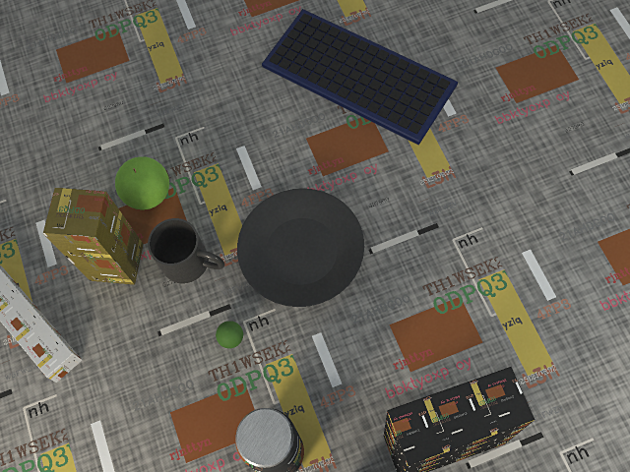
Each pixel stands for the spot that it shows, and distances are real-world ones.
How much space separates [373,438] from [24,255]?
60.6 cm

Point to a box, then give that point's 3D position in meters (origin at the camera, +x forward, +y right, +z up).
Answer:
(457, 423), at (0.881, 0.160, -0.211)

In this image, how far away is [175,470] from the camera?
1.080 metres

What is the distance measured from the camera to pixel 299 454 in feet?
3.336

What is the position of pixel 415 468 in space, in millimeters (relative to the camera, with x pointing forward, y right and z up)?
(939, 121, -280)

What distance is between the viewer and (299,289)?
116.1cm

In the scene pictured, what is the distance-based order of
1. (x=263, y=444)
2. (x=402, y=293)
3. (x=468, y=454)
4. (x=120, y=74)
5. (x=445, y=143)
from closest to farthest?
(x=263, y=444) → (x=468, y=454) → (x=402, y=293) → (x=445, y=143) → (x=120, y=74)

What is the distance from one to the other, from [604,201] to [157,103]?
2.412ft

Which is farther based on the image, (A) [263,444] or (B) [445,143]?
(B) [445,143]

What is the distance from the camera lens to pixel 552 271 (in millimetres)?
1157

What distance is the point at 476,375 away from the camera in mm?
1105

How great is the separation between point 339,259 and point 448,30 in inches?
17.94

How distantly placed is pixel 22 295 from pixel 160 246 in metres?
0.213

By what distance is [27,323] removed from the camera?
1133 millimetres

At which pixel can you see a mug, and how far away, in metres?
[177, 247], 1.203 metres

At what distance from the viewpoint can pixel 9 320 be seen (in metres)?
1.136

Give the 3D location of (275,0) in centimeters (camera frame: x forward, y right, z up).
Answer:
(137.7, -7.0, 41.6)

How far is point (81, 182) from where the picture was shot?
126.1 cm
